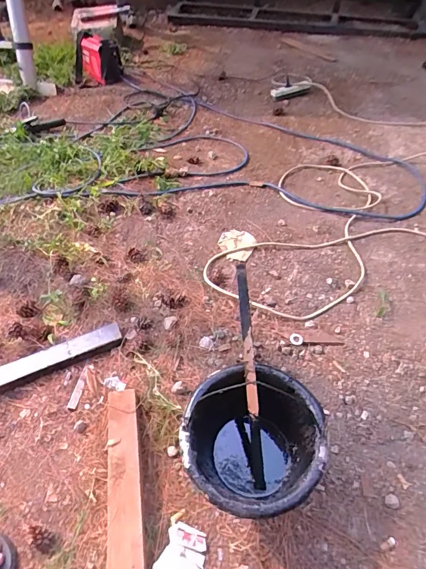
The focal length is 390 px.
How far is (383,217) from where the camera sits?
135.0cm

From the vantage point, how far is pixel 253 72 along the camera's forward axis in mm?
2427

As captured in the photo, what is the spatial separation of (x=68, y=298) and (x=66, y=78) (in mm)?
1462

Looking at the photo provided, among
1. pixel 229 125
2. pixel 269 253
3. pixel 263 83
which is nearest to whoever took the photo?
pixel 269 253

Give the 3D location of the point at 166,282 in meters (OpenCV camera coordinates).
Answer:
(-0.135, -0.007, 1.106)

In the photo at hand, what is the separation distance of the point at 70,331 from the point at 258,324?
49.4 centimetres

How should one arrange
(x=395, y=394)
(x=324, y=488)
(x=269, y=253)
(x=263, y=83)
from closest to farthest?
1. (x=324, y=488)
2. (x=395, y=394)
3. (x=269, y=253)
4. (x=263, y=83)

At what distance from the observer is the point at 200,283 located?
1.09m

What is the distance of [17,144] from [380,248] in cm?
145.4

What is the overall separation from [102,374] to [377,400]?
2.121ft

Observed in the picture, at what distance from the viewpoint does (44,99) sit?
1.87 m

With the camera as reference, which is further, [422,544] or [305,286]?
[305,286]

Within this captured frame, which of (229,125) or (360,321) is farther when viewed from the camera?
(229,125)

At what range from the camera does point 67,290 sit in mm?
1100

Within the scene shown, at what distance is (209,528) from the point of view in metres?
0.72

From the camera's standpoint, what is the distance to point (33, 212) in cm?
133.9

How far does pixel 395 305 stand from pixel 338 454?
477 millimetres

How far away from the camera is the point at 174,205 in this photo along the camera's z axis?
1.36 metres

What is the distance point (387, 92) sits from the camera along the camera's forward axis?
211.0 cm

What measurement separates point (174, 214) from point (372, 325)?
72.4 cm

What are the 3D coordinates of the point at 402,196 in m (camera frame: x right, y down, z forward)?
(0.694, -0.321, 1.413)

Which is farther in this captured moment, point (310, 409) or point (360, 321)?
point (360, 321)

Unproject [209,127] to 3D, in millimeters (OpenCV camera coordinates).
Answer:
(-14, -704, 1731)
